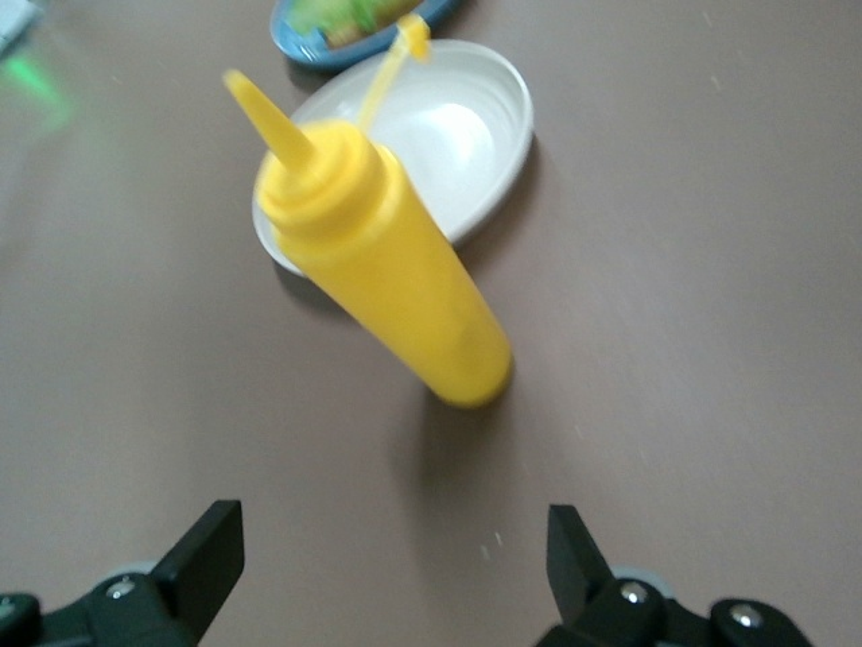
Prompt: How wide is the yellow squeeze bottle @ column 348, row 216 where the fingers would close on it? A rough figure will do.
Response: 4 centimeters

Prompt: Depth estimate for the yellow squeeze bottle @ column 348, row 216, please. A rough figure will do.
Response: About 15 centimeters from the camera.

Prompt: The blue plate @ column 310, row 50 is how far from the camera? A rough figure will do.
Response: It's 45 centimeters away.

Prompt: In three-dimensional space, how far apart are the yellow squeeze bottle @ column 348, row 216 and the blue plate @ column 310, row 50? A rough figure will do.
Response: Just about 37 centimeters.

